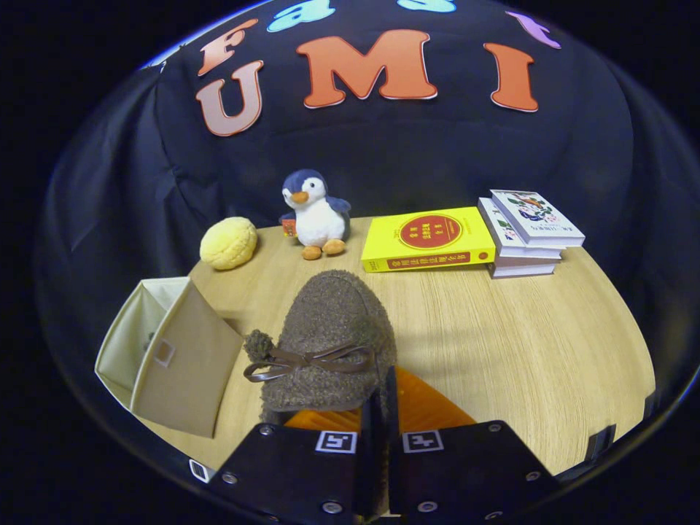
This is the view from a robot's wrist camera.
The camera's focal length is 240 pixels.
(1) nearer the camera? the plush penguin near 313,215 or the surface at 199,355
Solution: the surface at 199,355
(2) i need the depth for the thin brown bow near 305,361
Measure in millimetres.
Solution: 121 mm
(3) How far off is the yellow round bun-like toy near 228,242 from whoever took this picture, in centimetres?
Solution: 55.2 cm
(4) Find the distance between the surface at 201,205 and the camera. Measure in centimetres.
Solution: 88.9 cm
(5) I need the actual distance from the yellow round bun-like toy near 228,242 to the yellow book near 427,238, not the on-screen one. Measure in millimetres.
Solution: 473 mm
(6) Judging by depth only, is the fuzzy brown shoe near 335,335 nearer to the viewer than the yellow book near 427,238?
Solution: yes
